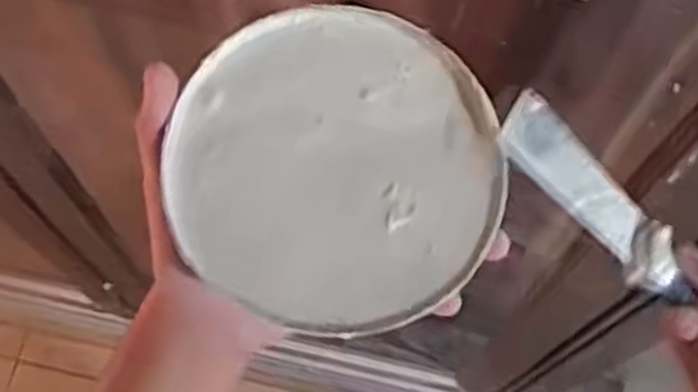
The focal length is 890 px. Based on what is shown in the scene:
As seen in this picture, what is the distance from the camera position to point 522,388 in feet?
5.321

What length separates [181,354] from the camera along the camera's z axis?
432mm

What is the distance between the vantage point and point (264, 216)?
403mm

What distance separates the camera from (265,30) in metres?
0.412

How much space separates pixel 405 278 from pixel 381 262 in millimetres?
13

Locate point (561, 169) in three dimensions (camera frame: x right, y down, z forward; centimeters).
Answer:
(9.9, -1.3, 41.5)

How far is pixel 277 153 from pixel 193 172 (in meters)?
0.039

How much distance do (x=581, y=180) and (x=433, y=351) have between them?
1.637m

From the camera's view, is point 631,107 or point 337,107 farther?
point 631,107

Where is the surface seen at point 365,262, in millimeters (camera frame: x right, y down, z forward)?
(7, 30, 398)

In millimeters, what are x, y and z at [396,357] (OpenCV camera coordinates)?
(108, 368, 2033)

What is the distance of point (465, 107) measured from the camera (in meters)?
0.410

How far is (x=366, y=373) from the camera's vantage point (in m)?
2.038

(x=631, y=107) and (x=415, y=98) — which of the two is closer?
(x=415, y=98)

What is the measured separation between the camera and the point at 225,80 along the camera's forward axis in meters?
0.406

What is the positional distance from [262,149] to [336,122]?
0.037 metres

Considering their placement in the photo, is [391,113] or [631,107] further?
[631,107]

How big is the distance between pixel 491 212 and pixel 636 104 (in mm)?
573

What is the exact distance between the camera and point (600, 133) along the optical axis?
962mm

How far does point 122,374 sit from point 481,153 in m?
0.206

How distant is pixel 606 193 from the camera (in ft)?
1.402
